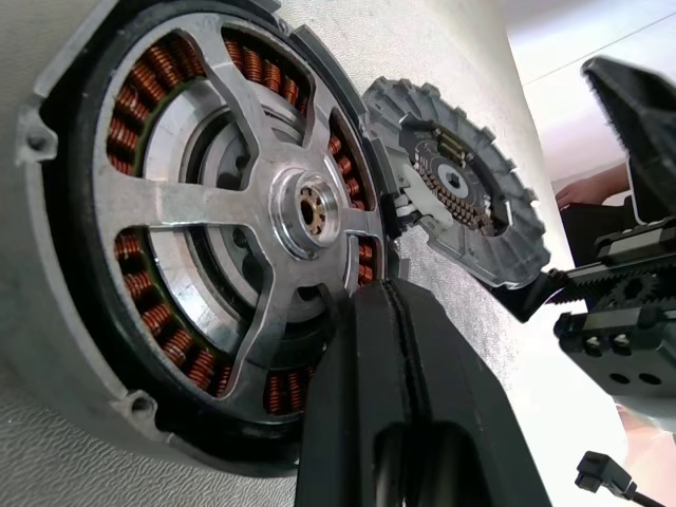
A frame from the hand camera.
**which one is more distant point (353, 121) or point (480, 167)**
point (480, 167)

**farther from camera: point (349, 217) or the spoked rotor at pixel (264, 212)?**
point (349, 217)

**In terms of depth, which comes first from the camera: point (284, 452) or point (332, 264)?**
point (284, 452)

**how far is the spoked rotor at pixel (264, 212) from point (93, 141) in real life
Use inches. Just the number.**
1.4

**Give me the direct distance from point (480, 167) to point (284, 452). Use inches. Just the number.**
5.2

